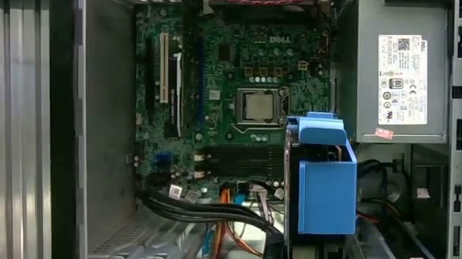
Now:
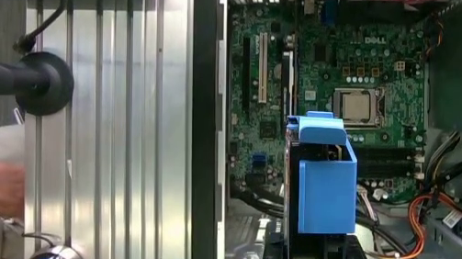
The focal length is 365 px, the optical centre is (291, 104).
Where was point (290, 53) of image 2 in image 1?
[179, 55]
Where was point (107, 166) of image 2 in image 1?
[18, 165]
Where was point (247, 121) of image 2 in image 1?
[150, 121]
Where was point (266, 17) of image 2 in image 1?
[171, 17]
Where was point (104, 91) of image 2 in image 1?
[13, 90]
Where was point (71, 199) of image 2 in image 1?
out of view
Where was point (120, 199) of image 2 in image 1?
[31, 198]
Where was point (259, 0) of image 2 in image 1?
[158, 0]
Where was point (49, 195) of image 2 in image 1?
out of view
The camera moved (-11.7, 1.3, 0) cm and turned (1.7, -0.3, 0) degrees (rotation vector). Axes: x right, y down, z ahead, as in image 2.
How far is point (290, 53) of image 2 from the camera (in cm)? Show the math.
Match in image 1: (179, 55)
Lens distortion: small
Without the rotation = (179, 55) rotated by (-1.7, 0.3, 0) degrees = (181, 66)
Parallax in x = 181 - 290 = -109 px
Pixels from centre = 181 - 291 = -110 px
Depth = (focal length · move right - pixels from centre · move ahead) / parallax = (365 · (-11.7) - (-110) · 0) / (-109) = (-4270.5 - 0) / (-109) = -4270.5 / (-109) = 39.2 cm
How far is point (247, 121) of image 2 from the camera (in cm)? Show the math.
Match in image 1: (150, 121)
Lens distortion: small
Without the rotation = (150, 121) rotated by (-1.7, 0.3, 0) degrees = (152, 132)
Parallax in x = 152 - 247 = -95 px
Pixels from centre = 152 - 291 = -139 px
Depth = (focal length · move right - pixels from centre · move ahead) / parallax = (365 · (-11.7) - (-139) · 0) / (-95) = (-4270.5 - 0) / (-95) = -4270.5 / (-95) = 45.0 cm
